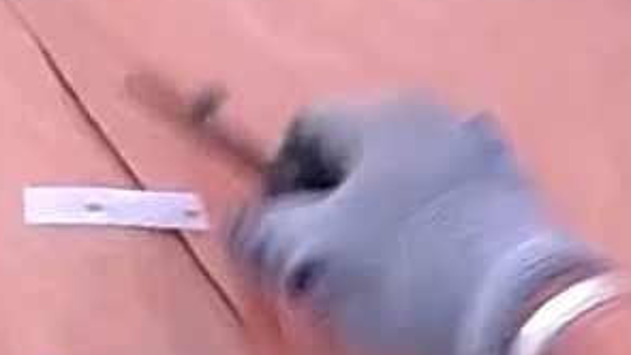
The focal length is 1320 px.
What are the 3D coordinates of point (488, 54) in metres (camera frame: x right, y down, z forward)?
(0.063, -0.045, 0.485)

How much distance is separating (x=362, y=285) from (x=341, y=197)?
3.0 centimetres

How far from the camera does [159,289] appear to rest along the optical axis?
0.431m

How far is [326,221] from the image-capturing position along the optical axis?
354 mm

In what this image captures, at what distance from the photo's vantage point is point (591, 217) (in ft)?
1.522

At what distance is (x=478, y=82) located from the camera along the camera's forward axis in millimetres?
479

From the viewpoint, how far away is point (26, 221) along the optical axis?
0.443 m

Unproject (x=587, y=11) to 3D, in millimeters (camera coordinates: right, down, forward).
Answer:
(101, -62, 493)

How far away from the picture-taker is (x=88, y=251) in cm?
43.8

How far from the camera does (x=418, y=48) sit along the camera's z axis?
1.583ft

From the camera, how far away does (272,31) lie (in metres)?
0.483

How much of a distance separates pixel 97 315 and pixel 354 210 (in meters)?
0.118

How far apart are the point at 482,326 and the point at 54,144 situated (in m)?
0.199

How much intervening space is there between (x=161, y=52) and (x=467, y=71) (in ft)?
0.364

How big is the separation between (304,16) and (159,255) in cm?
11.0

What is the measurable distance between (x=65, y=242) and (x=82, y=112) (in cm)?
5.0

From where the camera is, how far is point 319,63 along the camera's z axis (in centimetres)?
47.7

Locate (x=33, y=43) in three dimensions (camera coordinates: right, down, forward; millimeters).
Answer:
(-101, -48, 472)
